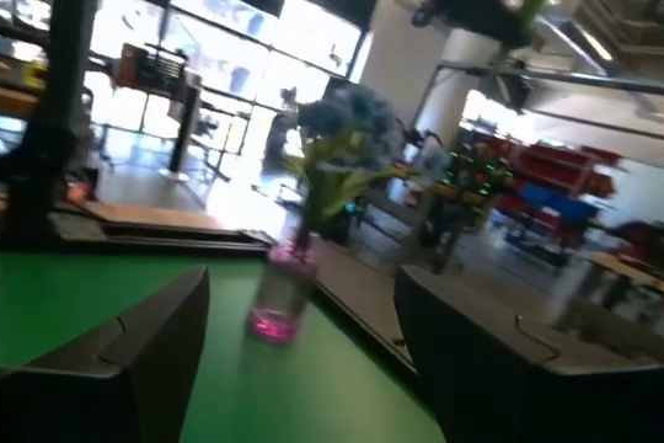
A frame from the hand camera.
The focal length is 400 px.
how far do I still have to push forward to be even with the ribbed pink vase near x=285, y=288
Around 28.9 centimetres forward.
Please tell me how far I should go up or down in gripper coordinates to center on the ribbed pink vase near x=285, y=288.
The gripper should go 17.2 centimetres down.
